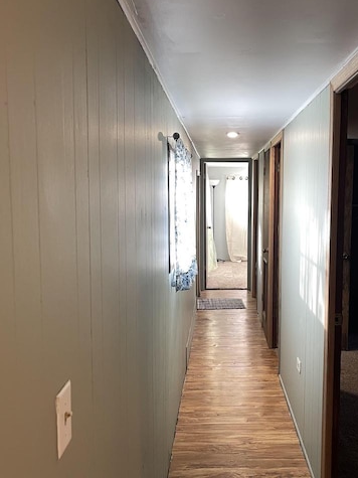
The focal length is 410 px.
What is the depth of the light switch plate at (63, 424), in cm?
78.9
